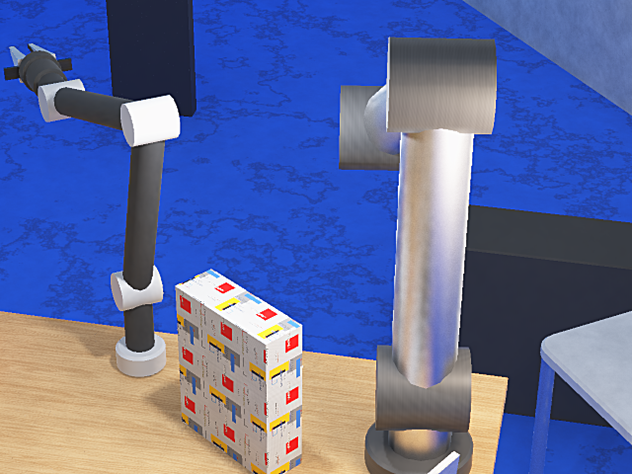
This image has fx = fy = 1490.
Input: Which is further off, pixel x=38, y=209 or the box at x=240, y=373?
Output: pixel x=38, y=209
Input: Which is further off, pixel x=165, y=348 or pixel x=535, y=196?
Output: pixel x=535, y=196
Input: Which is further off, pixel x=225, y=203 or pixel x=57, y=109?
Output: pixel x=225, y=203
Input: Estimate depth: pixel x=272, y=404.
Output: ~1.84 m
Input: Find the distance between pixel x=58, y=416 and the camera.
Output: ~2.01 m
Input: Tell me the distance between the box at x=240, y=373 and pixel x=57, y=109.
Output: ~0.51 m
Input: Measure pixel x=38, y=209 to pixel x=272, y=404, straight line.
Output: ~2.37 m
